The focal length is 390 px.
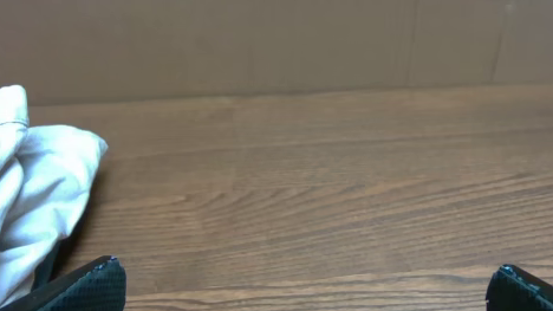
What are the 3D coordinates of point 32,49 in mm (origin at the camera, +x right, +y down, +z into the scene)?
(-355, -156, 585)

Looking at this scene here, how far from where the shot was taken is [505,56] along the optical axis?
0.584 m

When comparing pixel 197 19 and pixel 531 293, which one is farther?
pixel 197 19

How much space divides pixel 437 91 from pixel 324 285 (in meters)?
0.422

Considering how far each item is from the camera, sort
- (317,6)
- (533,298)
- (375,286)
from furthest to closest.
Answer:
(317,6)
(375,286)
(533,298)

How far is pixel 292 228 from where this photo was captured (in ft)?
1.155

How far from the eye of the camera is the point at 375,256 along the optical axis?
1.039 ft

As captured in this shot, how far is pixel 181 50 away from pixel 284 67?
0.156 m

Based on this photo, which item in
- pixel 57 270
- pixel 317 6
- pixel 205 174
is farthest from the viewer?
pixel 317 6

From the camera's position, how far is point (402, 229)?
340 mm

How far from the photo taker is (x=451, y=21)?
55.6 centimetres

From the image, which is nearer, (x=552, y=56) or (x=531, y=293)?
(x=531, y=293)

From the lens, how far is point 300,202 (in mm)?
382

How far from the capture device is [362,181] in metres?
0.406

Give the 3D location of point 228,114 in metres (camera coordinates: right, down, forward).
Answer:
(-0.068, -0.060, 0.565)

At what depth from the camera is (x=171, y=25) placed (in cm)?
56.3

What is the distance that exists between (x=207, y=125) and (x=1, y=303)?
319mm

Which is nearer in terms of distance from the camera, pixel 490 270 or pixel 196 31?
pixel 490 270

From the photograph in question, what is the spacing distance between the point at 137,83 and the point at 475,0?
53.0 centimetres

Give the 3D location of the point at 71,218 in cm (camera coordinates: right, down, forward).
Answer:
(-16.6, 5.1, 32.8)

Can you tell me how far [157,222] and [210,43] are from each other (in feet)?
1.012

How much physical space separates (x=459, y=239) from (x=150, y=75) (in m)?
0.492

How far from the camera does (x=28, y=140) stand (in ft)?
1.289
